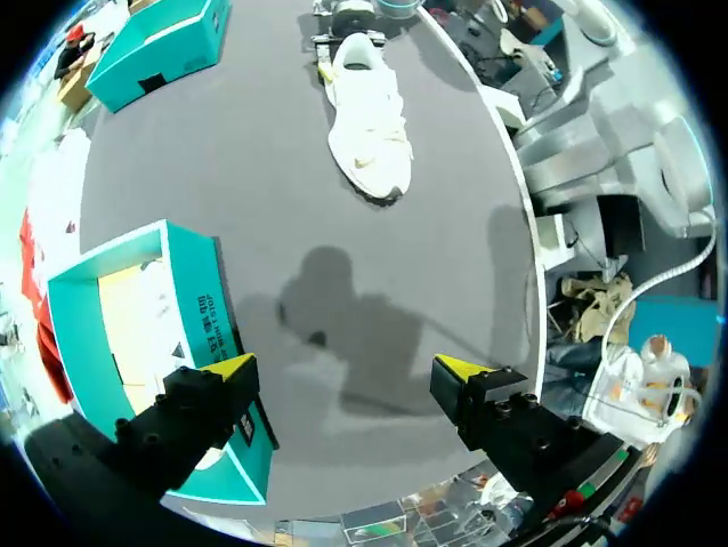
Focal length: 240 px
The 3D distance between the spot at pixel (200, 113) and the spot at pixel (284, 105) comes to 0.164 m.
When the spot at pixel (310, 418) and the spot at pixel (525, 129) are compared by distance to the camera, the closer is the spot at pixel (310, 418).
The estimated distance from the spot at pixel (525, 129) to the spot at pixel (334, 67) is 0.780 m.
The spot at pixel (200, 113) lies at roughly 0.289 m from the camera.
